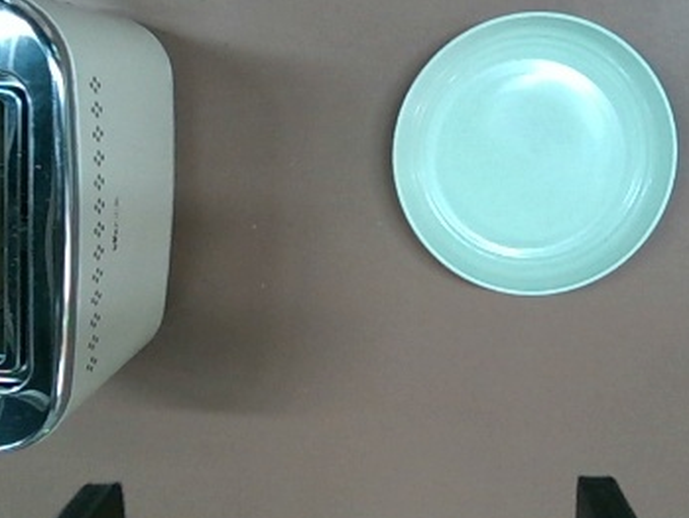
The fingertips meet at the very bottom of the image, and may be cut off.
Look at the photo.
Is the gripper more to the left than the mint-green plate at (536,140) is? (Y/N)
Y
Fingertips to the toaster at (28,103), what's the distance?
about 299 mm
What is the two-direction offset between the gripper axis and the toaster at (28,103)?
177 mm left / 96 mm up
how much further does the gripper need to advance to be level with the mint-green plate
about 393 mm
